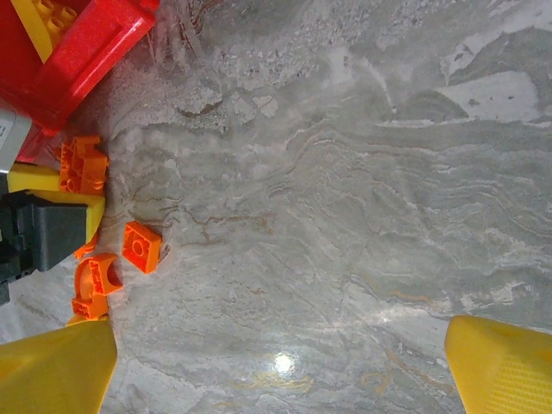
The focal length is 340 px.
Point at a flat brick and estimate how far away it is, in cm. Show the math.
Pixel: (141, 247)
Opposite edges: (140, 269), (144, 224)
Apparent span = √((144 − 140)² + (269 − 224)²) = 45 px
Actual span ≈ 3.7 cm
Depth = focal length × actual span ÷ apparent span = 340 × 3.7 ÷ 45 = 28.0 cm
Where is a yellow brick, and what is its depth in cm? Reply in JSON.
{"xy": [39, 21], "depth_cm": 22.6}
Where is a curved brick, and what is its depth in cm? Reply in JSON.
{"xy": [95, 280], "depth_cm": 30.1}
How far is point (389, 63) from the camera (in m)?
0.154
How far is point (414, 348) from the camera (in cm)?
17.7
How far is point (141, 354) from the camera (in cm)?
31.8
